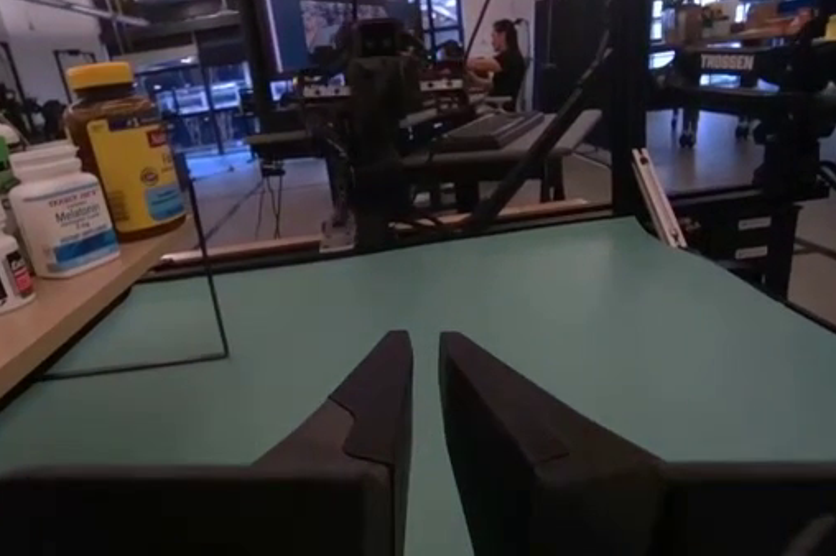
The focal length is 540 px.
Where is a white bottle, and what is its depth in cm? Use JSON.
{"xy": [60, 204], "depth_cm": 34.3}
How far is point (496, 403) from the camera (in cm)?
7.3
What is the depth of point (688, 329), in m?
0.458
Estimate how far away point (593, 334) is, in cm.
47.5
